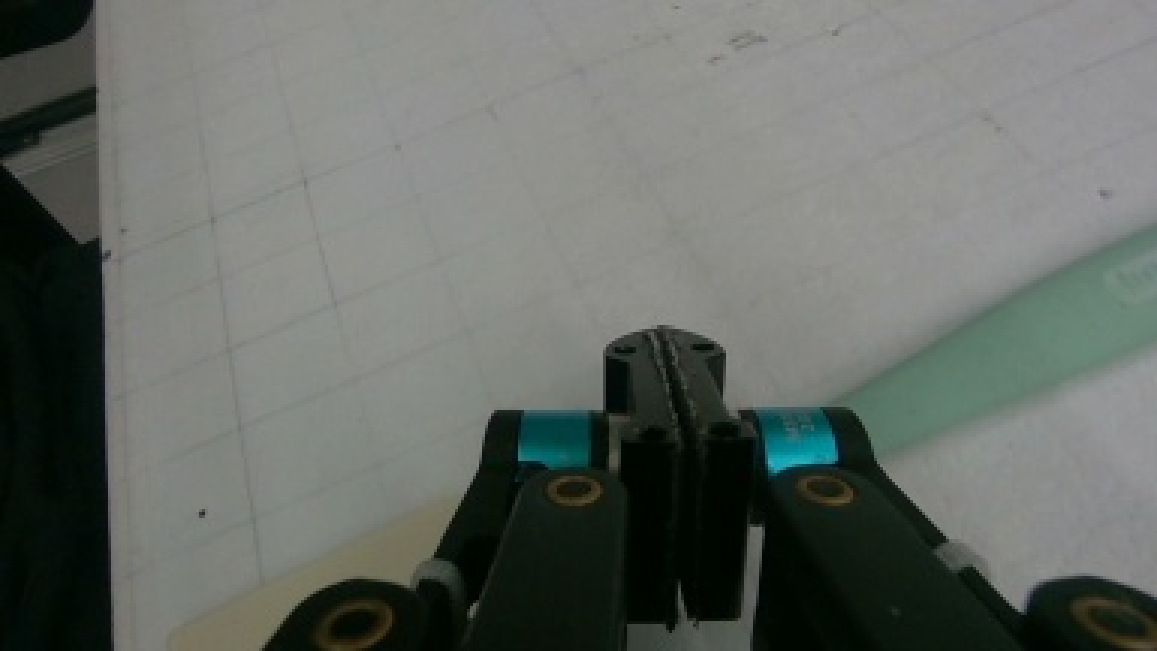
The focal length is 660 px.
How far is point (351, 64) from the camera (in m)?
0.176
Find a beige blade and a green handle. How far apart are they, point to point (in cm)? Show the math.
Beige blade: at (236, 640), depth ~ 10.9 cm
Green handle: at (1037, 342), depth ~ 11.4 cm
Difference across the image ~ 14.6 cm
Depth difference = 11.4 - 10.9 = 0.5 cm
Straight-line distance = sqrt(difference across the image**2 + depth difference**2) = sqrt(14.6**2 + 0.5**2) = 14.6 cm
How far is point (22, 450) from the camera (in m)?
0.190
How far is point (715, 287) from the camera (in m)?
0.128
